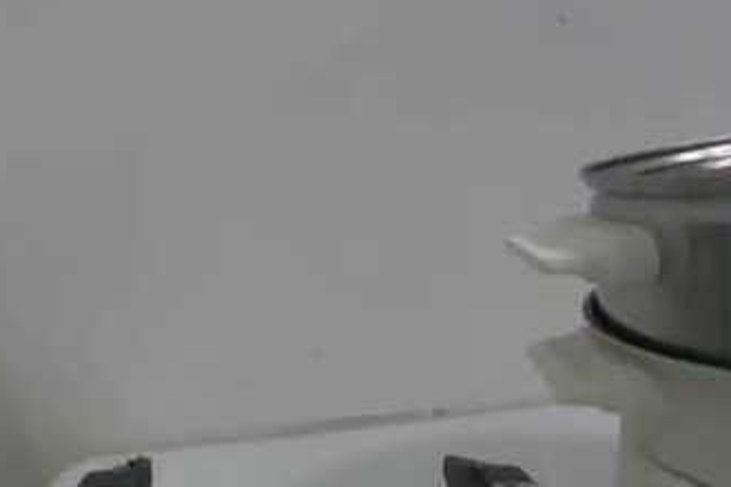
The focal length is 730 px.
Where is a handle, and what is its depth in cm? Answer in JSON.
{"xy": [592, 249], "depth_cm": 30.3}
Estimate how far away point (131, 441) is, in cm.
71.0
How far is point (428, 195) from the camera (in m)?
0.64
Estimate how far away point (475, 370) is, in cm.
65.8
